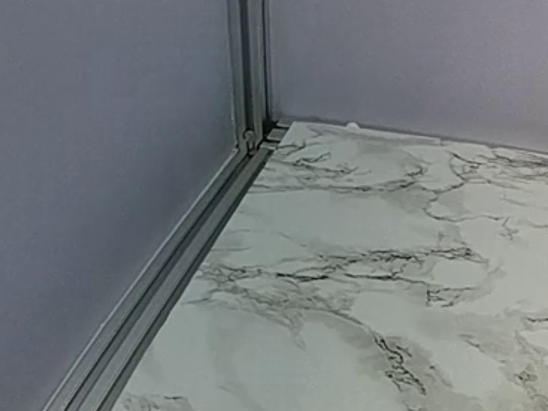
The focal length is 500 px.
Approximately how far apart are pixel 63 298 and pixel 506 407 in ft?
0.815

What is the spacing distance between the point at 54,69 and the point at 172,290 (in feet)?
0.478

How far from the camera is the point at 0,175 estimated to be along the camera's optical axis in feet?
0.730

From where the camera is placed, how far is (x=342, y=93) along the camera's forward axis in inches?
19.15

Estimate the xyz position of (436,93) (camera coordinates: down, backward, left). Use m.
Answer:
(-0.106, -0.452, -0.153)

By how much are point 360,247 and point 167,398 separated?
0.507 ft

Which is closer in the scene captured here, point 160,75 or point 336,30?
point 160,75

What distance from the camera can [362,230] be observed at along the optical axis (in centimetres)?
33.1

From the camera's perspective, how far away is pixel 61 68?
0.255 metres

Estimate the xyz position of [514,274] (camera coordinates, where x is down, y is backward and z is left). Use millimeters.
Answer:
(43, -287, -149)

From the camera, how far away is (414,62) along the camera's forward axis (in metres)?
0.443

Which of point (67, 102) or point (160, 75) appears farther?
point (160, 75)

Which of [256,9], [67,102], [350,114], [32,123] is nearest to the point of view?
[32,123]

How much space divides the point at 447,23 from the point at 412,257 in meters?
0.232

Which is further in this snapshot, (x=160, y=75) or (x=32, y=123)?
(x=160, y=75)

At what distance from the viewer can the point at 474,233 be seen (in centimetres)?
32.4

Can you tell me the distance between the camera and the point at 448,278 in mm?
289

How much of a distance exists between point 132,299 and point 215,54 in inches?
9.10

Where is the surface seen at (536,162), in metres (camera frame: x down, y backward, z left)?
(-0.038, -0.399, -0.230)

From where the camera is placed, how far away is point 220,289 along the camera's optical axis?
0.293 metres

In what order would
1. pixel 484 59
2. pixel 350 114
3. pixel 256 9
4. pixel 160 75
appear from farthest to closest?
pixel 350 114
pixel 256 9
pixel 484 59
pixel 160 75

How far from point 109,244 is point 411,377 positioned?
207mm

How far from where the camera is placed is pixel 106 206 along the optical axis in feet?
1.035
